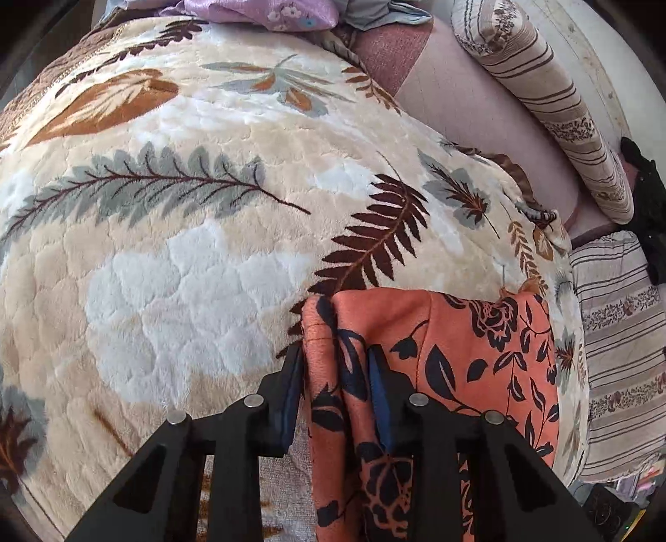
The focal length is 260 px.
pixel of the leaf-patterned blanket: <200, 233>
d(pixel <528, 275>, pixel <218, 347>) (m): 0.422
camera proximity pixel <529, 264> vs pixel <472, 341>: pixel <472, 341>
